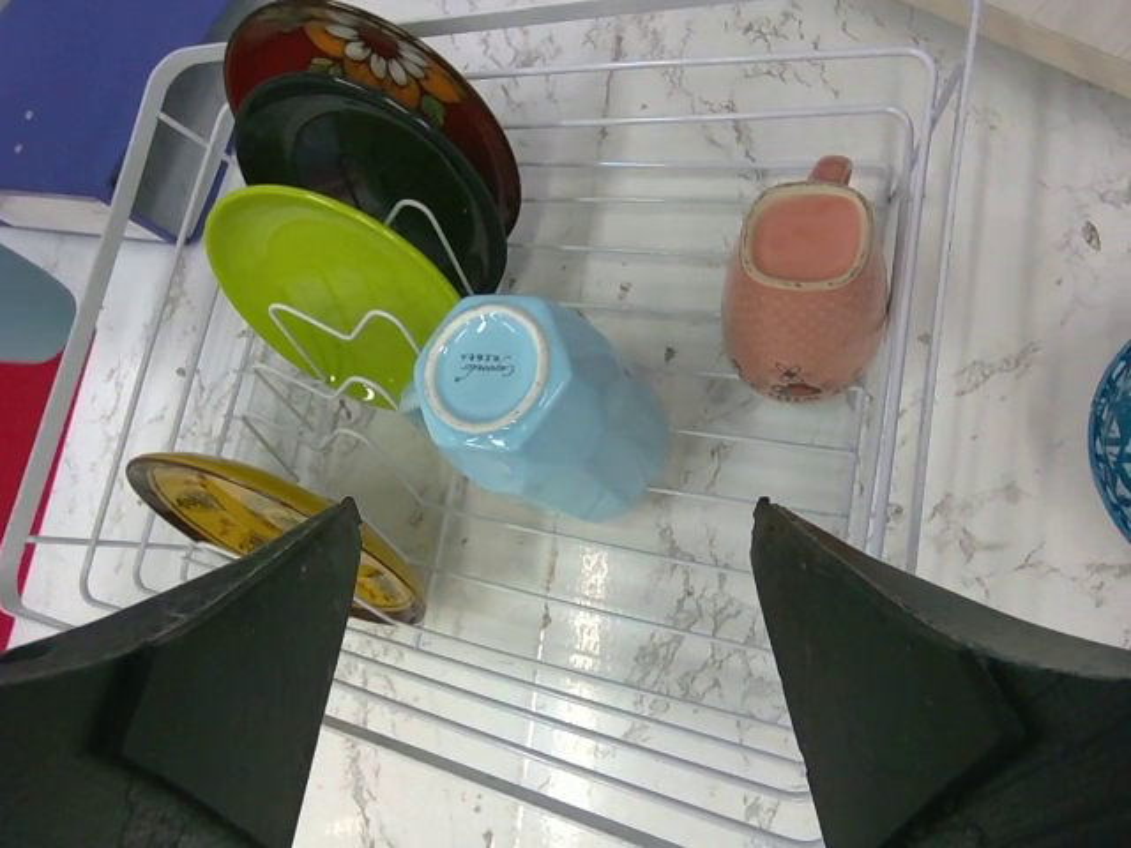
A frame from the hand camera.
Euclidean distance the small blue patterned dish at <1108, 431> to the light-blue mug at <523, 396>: 22 cm
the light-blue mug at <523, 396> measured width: 7 cm
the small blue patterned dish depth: 25 cm
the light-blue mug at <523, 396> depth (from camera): 23 cm
